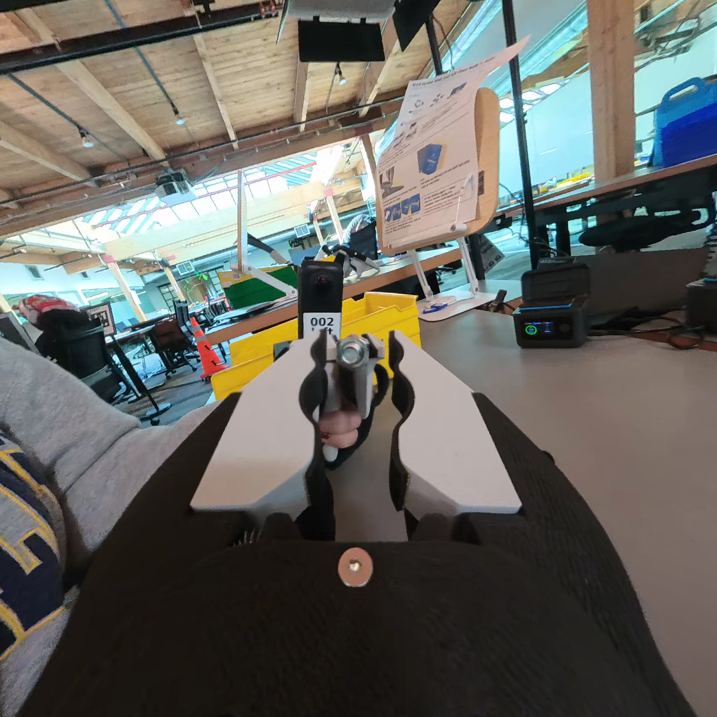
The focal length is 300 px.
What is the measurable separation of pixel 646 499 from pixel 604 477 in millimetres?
23

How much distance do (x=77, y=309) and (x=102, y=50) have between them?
2207 millimetres

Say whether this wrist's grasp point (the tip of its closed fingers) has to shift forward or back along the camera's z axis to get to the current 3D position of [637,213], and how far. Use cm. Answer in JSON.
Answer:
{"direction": "forward", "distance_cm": 202.2}

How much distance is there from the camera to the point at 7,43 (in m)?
2.562

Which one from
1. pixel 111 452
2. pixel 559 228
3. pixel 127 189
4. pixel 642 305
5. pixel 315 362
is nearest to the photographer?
pixel 315 362

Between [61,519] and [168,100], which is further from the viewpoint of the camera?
[168,100]

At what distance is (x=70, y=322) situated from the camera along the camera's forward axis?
2.151 metres

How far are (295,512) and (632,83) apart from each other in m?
3.266

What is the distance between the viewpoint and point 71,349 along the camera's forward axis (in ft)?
7.120

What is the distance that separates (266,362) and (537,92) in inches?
257.82

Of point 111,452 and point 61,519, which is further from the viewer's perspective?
point 111,452

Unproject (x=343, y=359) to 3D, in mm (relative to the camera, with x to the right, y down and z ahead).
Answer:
(-8, 0, 163)

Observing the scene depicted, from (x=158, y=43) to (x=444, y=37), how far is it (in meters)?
3.488

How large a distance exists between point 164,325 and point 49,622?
4827mm

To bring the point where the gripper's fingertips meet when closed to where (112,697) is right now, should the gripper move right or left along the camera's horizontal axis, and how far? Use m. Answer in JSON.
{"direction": "left", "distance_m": 0.031}

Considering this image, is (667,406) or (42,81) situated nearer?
(667,406)

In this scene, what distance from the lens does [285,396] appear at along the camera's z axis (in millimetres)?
93

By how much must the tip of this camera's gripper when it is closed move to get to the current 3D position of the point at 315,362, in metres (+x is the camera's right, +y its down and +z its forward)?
(-0.016, 0.014, -0.042)

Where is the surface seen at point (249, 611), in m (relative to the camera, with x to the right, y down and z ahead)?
(-0.016, 0.038, 0.045)

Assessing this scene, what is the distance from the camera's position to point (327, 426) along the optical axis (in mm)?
248

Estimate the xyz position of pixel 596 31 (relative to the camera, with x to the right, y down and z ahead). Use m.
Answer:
(1.565, -2.143, 1.974)

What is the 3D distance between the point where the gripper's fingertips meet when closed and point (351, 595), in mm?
118

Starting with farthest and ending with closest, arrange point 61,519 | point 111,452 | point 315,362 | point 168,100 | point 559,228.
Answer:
point 168,100
point 559,228
point 111,452
point 61,519
point 315,362

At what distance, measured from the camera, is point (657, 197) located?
1.330 m

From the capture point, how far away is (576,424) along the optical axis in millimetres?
250

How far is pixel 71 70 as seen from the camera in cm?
285.7

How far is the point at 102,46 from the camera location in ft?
8.049
